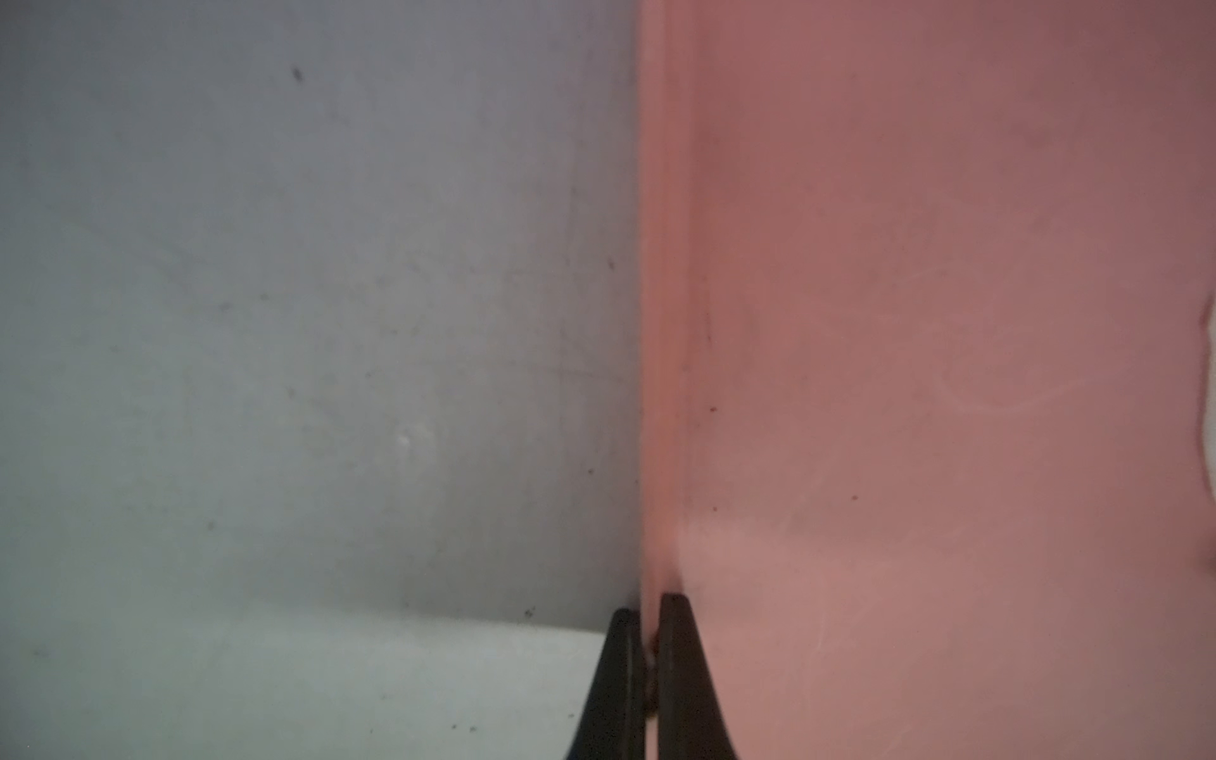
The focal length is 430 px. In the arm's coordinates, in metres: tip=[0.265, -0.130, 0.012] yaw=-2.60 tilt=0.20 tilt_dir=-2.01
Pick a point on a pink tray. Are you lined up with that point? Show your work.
Pink tray: at (922, 329)
Spot straight below the gripper: (617, 618)
Error right in the image ≈ 0.056 m
Error up in the image ≈ 0.061 m
Image right, in the arm's axes = (cos(yaw), sin(yaw)) = (cos(-2.60), sin(-2.60)) = (-0.857, -0.516)
Image up, in the arm's axes = (-sin(yaw), cos(yaw)) = (0.516, -0.857)
Move = error right * image right + error up * image up = 0.056 * (-0.857, -0.516) + 0.061 * (0.516, -0.857) = (-0.017, -0.081) m
New position = tip + move = (0.265, -0.130) + (-0.017, -0.081) = (0.248, -0.211) m
Length of the move = sqrt((-0.017)^2 + (-0.081)^2) = 0.083 m
Lined up (within 0.02 m)? 0.083 >= 0.02, so no
